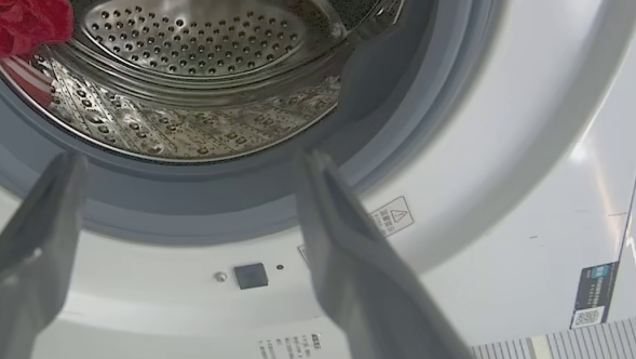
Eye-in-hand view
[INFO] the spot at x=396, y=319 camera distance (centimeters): 7.5
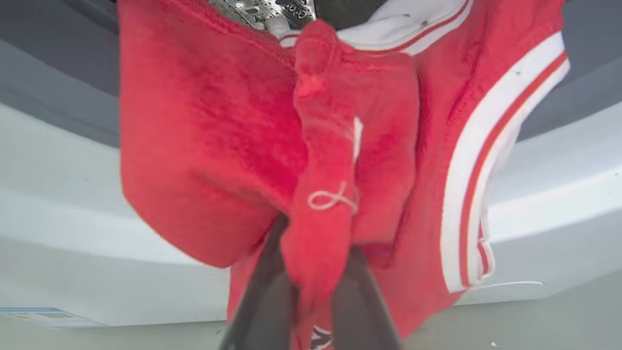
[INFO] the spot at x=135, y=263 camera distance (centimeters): 22.8
